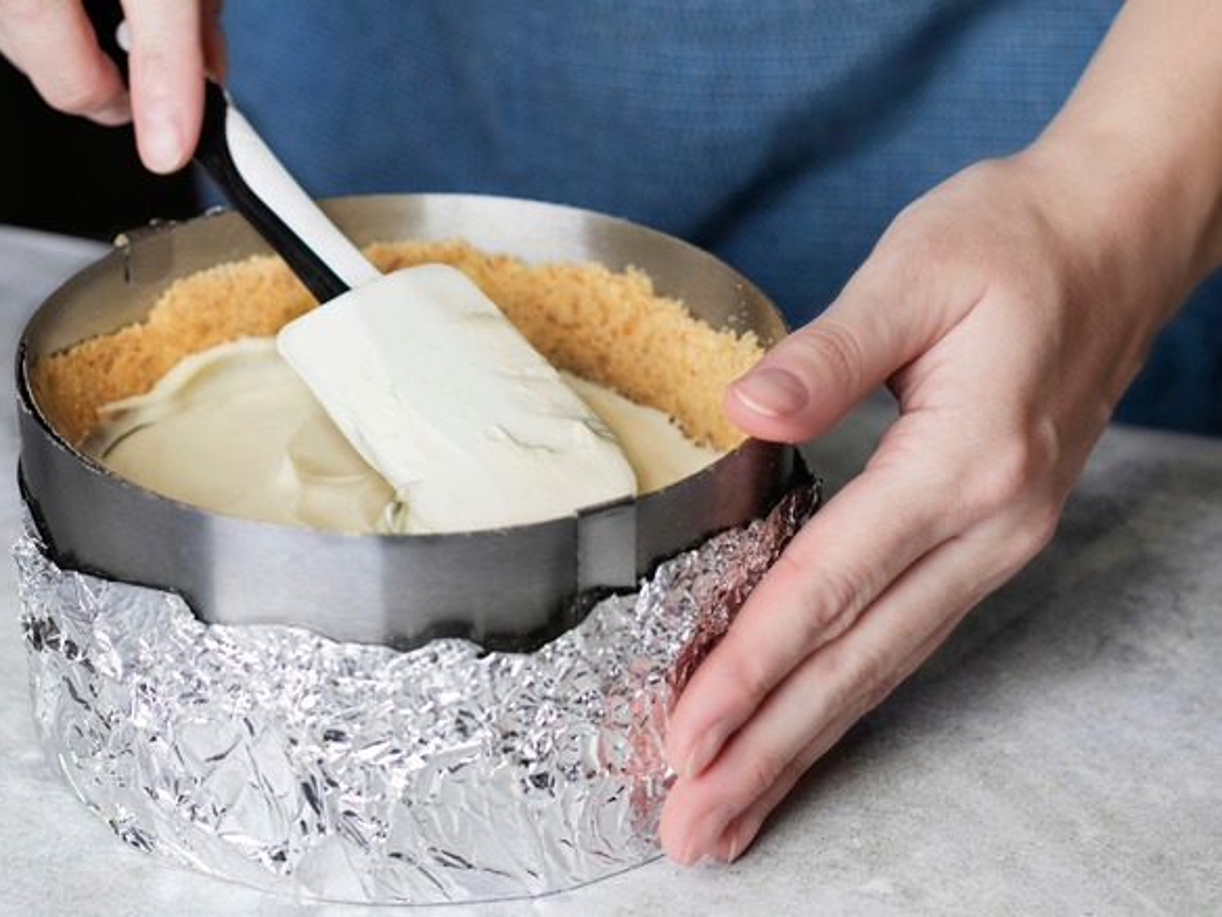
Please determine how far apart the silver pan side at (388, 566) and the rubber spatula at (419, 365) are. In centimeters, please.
9.0
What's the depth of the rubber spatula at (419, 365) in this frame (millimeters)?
688
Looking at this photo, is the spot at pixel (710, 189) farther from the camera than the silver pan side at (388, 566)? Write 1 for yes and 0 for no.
1
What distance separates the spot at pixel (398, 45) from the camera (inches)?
36.8
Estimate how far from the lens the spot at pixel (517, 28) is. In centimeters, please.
87.7
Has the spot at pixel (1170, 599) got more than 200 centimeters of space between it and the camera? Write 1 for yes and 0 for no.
0
